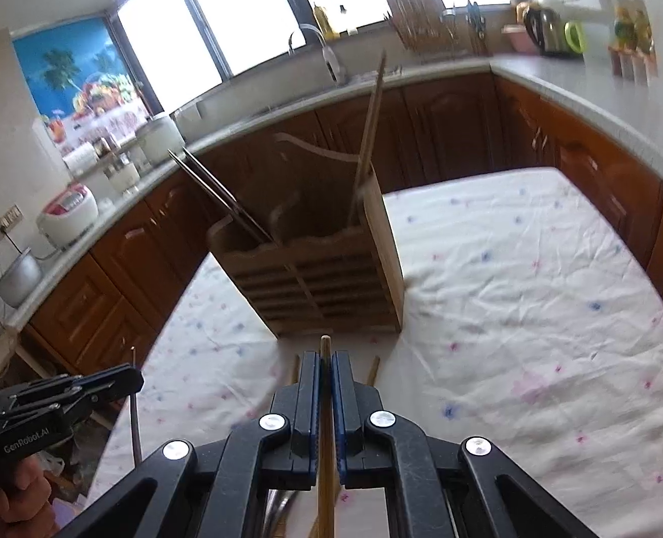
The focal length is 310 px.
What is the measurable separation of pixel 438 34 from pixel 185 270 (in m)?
1.620

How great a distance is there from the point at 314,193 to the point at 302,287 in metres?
0.085

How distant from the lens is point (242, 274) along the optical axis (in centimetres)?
28.0

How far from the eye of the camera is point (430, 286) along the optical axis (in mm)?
312

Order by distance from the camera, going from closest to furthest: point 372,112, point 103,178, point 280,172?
point 372,112
point 280,172
point 103,178

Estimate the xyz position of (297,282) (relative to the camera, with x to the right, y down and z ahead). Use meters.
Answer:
(-0.029, 0.012, 0.271)

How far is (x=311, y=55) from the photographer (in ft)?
4.696

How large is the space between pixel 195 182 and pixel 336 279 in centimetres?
143.6

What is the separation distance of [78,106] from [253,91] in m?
1.182

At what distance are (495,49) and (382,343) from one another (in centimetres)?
152.6

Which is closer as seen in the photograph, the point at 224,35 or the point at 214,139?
the point at 214,139

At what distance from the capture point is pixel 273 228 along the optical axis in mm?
238

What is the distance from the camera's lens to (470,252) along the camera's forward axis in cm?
32.8

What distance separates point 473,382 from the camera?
217mm

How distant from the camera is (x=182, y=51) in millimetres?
1611

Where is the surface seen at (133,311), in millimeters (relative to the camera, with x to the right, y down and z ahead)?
(-782, 163, 1047)

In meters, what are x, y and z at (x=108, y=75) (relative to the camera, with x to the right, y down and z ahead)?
(-1.564, -1.401, 1.468)

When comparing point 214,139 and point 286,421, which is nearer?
point 286,421

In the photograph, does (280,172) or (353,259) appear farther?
(280,172)

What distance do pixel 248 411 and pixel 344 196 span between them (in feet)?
0.717

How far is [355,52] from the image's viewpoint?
53.87 inches

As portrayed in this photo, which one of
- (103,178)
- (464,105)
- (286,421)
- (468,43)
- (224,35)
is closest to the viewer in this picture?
(286,421)

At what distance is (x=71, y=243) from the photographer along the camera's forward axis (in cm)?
98.0
